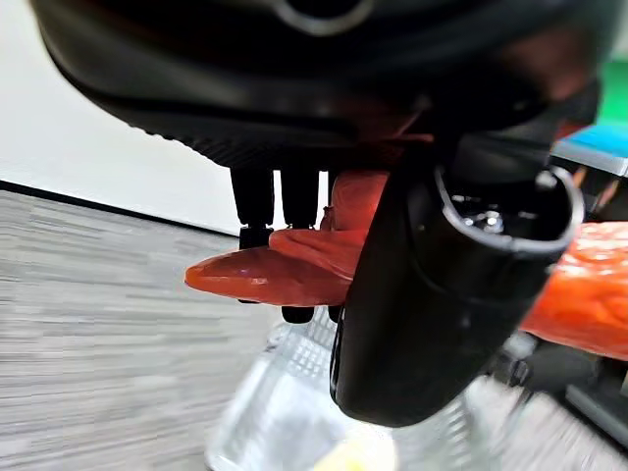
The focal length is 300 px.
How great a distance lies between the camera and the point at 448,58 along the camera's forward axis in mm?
43

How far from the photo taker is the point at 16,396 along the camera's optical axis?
26.76 inches

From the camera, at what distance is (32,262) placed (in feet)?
3.416

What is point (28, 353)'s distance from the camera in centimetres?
77.7

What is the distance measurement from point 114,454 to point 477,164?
37.30 inches

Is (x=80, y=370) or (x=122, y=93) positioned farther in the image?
(x=80, y=370)

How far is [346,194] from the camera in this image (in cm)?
10.7

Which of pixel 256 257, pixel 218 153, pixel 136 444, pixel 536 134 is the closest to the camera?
pixel 536 134

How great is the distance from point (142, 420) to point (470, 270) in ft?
3.222

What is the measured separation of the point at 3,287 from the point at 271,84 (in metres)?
1.320

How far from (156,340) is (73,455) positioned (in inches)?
15.61

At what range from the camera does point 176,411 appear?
829 mm

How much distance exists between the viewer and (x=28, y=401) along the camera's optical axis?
684 millimetres

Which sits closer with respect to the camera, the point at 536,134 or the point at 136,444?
the point at 536,134

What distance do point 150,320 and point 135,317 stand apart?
4.7 cm

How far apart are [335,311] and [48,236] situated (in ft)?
5.139

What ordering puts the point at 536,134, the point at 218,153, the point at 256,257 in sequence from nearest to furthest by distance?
1. the point at 536,134
2. the point at 218,153
3. the point at 256,257

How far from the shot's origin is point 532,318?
0.094 metres

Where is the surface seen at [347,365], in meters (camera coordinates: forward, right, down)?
(0.079, 0.005, 0.031)

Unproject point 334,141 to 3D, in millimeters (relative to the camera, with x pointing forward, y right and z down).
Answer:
(61, 1, -22)

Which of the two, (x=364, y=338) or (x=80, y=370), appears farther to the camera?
(x=80, y=370)

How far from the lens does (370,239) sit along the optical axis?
0.067 meters

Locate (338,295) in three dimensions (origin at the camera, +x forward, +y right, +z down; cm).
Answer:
(10.6, 0.3, 1.7)
